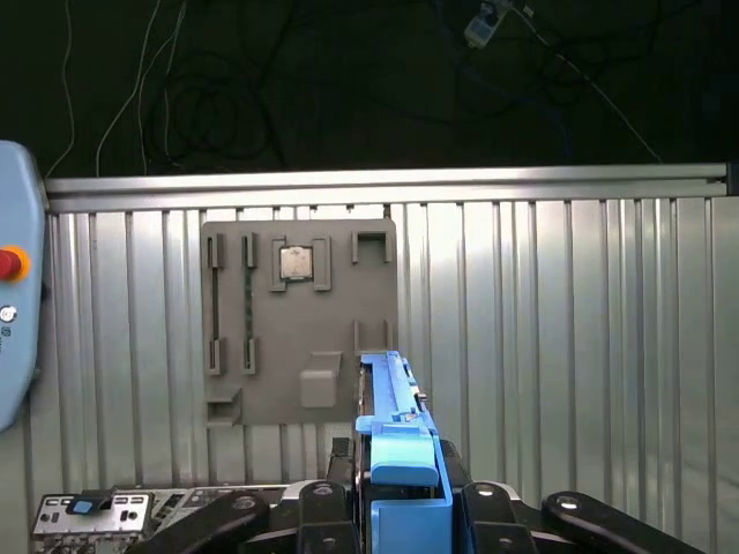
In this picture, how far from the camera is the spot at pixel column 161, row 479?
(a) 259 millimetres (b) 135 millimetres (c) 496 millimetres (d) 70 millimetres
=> (c)
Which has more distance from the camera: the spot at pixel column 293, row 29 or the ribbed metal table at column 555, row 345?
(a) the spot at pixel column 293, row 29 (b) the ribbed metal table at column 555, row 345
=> (a)
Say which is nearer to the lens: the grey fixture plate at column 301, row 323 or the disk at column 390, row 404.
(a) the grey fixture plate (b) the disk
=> (b)
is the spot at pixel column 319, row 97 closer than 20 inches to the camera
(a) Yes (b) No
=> (b)
